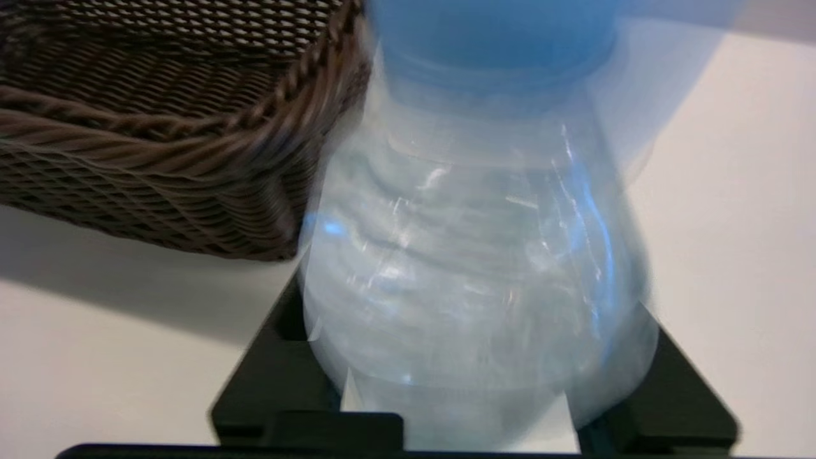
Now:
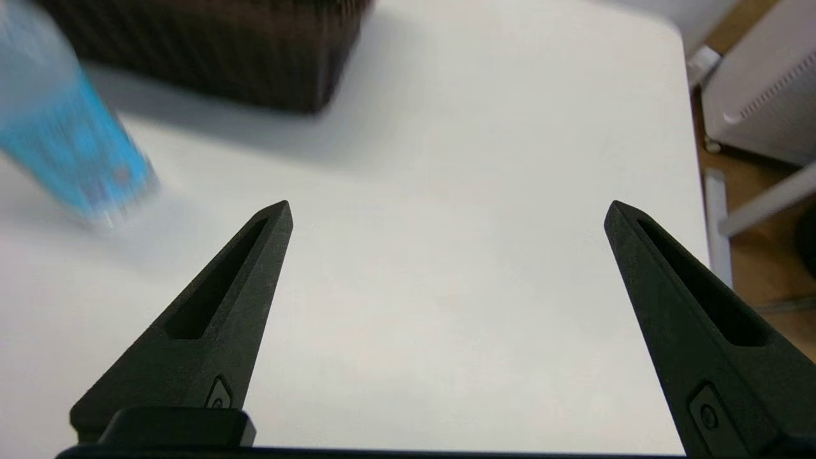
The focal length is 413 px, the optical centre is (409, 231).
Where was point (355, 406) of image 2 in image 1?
out of view
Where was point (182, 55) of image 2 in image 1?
[51, 179]
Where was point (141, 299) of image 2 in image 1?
out of view
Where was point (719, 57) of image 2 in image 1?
out of view
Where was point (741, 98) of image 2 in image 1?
out of view
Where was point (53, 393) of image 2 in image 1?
out of view
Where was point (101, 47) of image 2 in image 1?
out of view
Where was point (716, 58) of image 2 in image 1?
out of view
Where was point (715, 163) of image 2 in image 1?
out of view
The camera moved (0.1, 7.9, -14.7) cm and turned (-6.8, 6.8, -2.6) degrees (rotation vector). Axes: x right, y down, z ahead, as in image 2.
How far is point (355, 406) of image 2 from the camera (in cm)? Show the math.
In image 1: out of view, so can't triangulate
Depth by eye ≈ 24.5 cm
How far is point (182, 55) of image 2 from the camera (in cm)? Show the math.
In image 1: (51, 179)
Lens distortion: small
Corrected for the turn = (51, 179) rotated by (6.8, -6.8, 2.6) degrees = (-53, 98)
Parallax in x = -53 − 182 = -235 px
Pixels from centre = -53 − 409 = -462 px
Depth = (focal length × move right − pixels from centre × move ahead) / parallax = (413 × 0.1 − (-462) × (-14.7)) / (-235) = (41.3 − 6791.4) / (-235) = -6750.1 / (-235) = 28.7 cm
